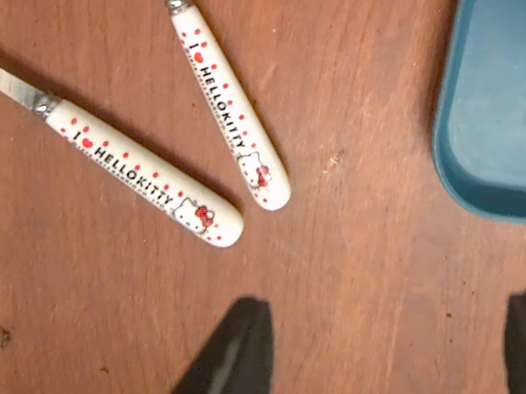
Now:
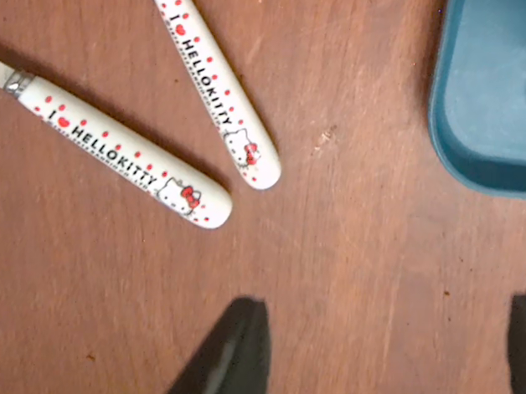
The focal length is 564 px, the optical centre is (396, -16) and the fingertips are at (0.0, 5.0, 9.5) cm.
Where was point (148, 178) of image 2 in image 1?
[165, 197]
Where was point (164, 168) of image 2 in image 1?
[180, 188]
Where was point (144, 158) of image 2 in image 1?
[161, 178]
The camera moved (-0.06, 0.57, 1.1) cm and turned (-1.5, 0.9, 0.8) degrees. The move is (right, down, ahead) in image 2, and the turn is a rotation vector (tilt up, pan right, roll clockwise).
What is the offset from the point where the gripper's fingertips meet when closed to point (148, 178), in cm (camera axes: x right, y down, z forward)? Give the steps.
In image 1: (165, 197)
Lens distortion: small
Without the rotation = (165, 197) rotated by (1.5, -0.9, -0.8) degrees = (160, 185)
Parallax in x = 160 − 148 = 12 px
Pixels from centre = 160 − 396 = -236 px
Depth = (focal length × move right − pixels from centre × move ahead) / parallax = (564 × (-0.06) − (-236) × 1.1) / 12 = (-33.84 − (-259.6)) / 12 = 225.76 / 12 = 18.8 cm
Right of the camera ≈ -8.3 cm
Down from the camera ≈ 6.0 cm
Offset = (right, down, depth) − fingertips = (-8.3, 6.0, 18.8) − (0.0, 5.0, 9.5) = (-8.3, 1.0, 9.3) cm
Between the fingers? no
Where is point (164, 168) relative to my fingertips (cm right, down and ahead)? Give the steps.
In image 1: (180, 188)
Lens distortion: small
Without the rotation = (180, 188) rotated by (1.5, -0.9, -0.8) degrees = (175, 176)
Parallax in x = 175 − 164 = 11 px
Pixels from centre = 175 − 396 = -221 px
Depth = (focal length × move right − pixels from centre × move ahead) / parallax = (564 × (-0.06) − (-221) × 1.1) / 11 = (-33.84 − (-243.1)) / 11 = 209.26 / 11 = 19.0 cm
Right of the camera ≈ -7.8 cm
Down from the camera ≈ 5.8 cm
Offset = (right, down, depth) − fingertips = (-7.8, 5.8, 19.0) − (0.0, 5.0, 9.5) = (-7.8, 0.8, 9.5) cm
Between the fingers? no
